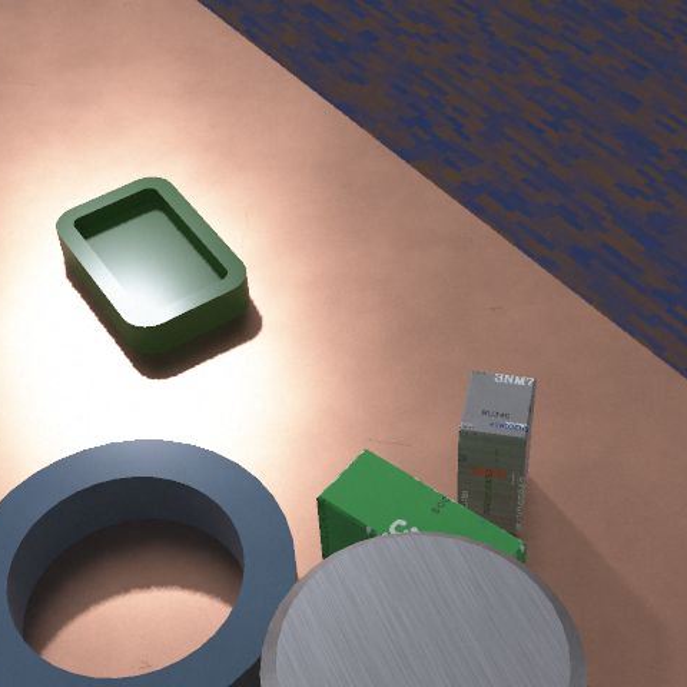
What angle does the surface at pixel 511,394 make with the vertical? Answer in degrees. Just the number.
90

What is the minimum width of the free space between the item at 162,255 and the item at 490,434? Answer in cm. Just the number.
12

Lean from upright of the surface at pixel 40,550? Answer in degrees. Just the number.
0

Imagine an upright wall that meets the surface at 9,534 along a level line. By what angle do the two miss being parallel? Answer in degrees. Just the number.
90

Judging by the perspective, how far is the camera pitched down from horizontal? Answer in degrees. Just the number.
46

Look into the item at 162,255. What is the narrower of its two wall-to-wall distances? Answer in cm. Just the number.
4

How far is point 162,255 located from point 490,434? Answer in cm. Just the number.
19

